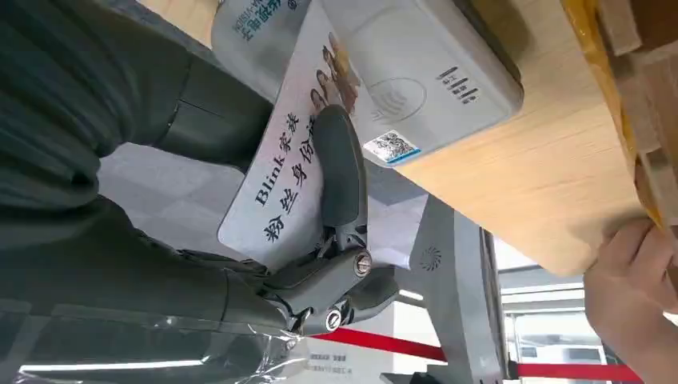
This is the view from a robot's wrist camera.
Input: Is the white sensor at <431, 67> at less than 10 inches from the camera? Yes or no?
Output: yes
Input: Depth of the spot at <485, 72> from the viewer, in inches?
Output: approximately 5.6 inches
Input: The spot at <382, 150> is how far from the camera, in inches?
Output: approximately 7.6 inches
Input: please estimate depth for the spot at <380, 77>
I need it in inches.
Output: approximately 5.7 inches
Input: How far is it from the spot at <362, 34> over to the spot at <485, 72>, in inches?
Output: approximately 2.2 inches
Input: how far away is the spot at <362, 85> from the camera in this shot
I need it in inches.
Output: approximately 5.8 inches
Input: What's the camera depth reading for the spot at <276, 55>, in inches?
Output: approximately 5.4 inches
